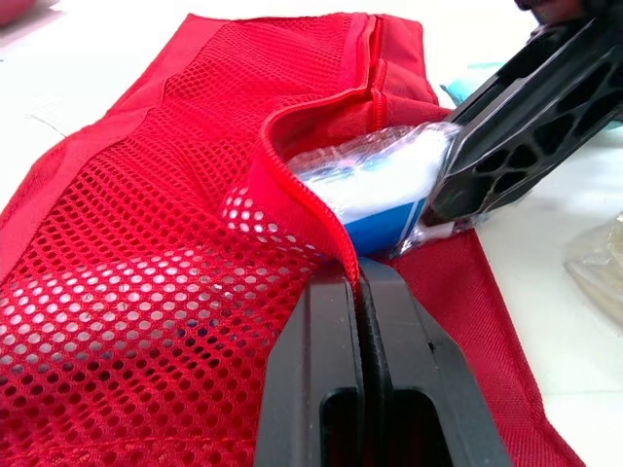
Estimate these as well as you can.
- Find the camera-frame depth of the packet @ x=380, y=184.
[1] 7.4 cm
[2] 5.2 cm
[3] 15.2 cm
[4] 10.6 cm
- 4
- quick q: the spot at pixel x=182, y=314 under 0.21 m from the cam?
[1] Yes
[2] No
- 1
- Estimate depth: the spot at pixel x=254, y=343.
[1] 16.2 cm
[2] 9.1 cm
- 2
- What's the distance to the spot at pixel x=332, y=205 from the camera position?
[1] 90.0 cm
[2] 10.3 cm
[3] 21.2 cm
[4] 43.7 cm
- 2
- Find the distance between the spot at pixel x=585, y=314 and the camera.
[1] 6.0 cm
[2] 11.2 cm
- 2
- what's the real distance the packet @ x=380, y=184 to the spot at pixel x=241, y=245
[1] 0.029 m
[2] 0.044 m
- 2
